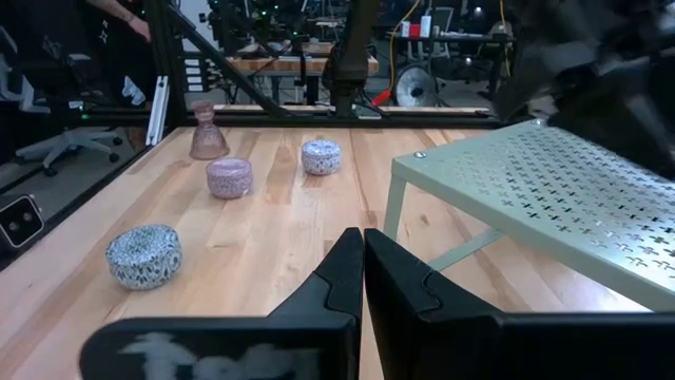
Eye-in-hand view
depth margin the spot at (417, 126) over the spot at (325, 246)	382 millimeters
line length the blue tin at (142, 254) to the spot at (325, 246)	179 millimeters
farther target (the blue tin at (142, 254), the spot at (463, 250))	The spot at (463, 250)
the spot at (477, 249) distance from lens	380 millimeters
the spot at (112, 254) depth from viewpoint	301 millimeters
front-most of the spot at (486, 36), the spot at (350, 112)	The spot at (350, 112)
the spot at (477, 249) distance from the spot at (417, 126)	438 millimeters
